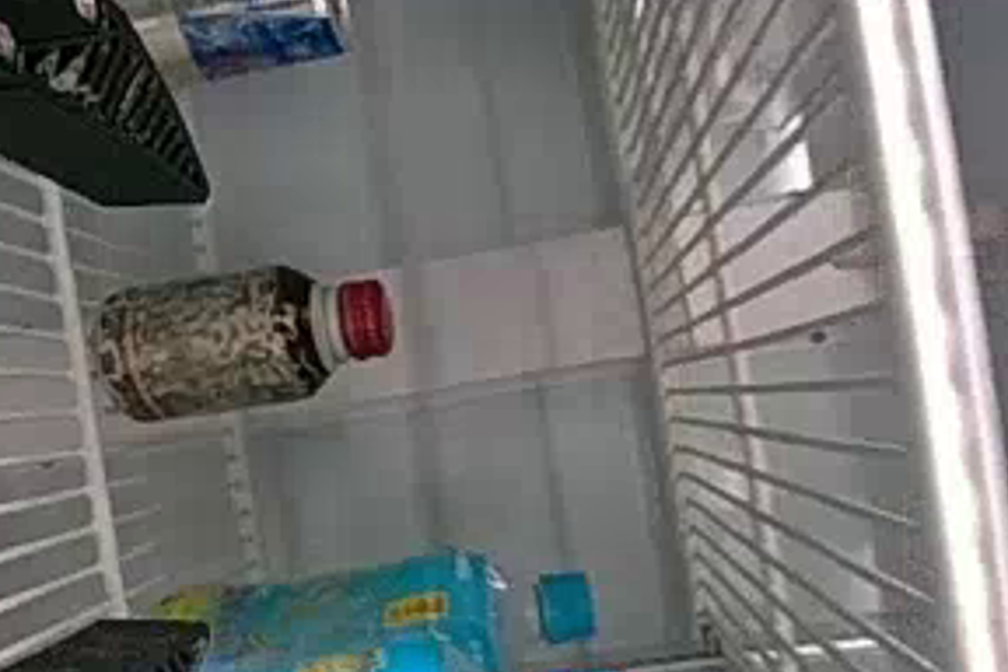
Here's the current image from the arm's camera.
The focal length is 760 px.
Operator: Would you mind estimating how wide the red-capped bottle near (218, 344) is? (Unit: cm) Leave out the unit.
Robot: 5.8
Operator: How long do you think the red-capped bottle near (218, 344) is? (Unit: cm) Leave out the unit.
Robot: 13.0
